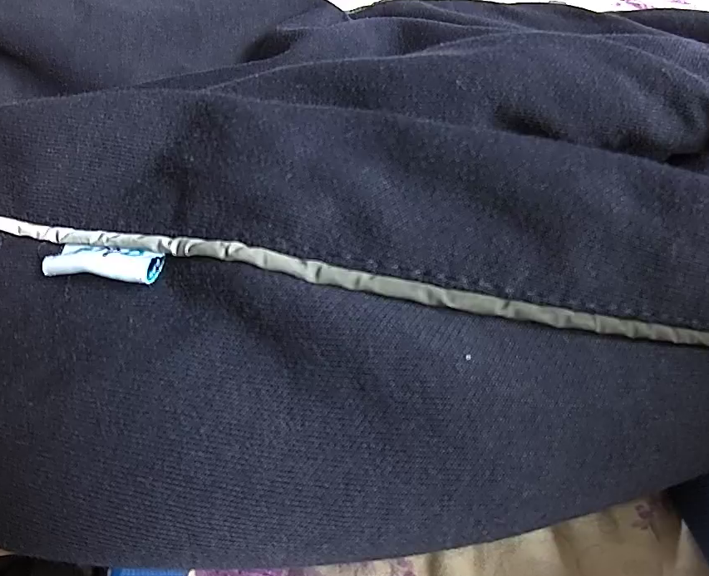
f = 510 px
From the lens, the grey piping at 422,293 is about 8.0 cm away.
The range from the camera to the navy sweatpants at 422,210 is 8.4 cm.
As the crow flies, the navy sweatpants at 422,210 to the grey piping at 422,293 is 1.4 cm.
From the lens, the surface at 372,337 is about 7.7 cm away.
